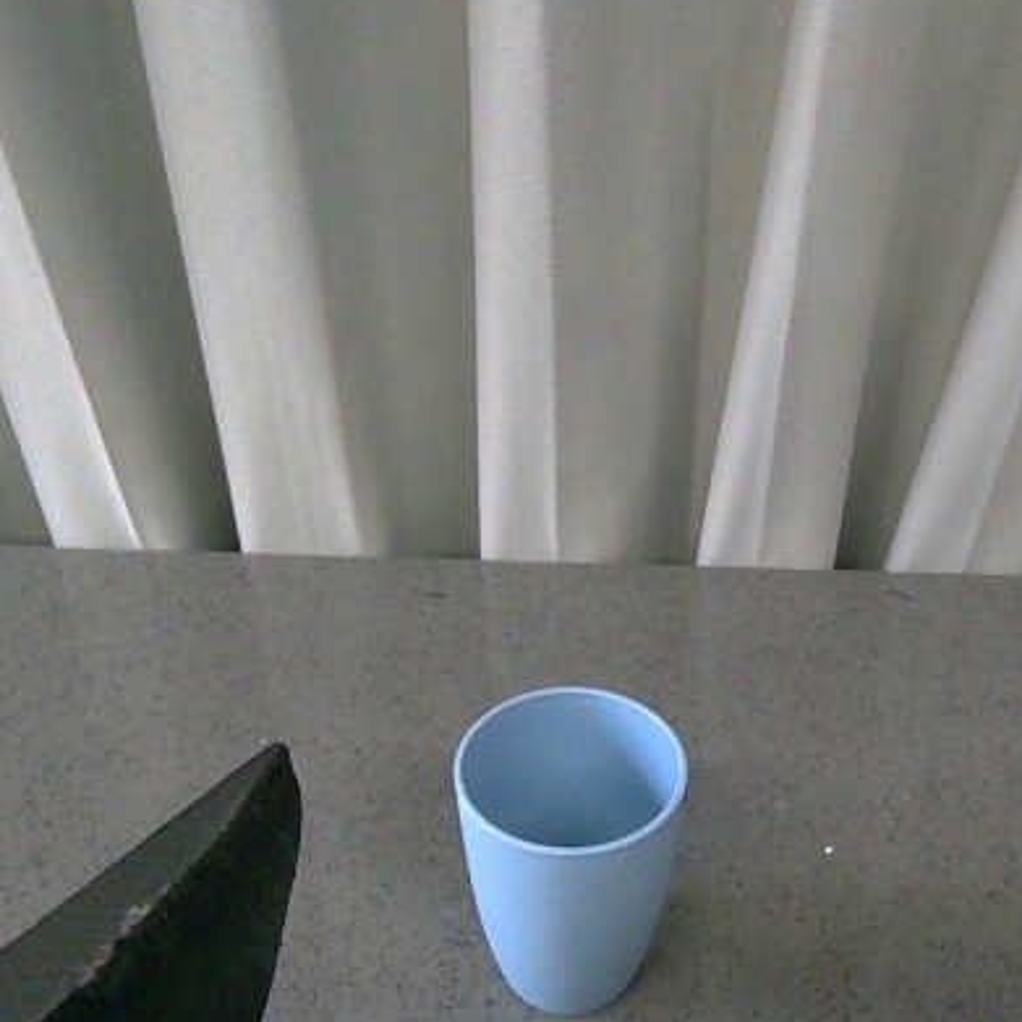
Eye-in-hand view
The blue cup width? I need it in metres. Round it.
0.07 m
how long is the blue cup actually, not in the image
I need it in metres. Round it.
0.12 m
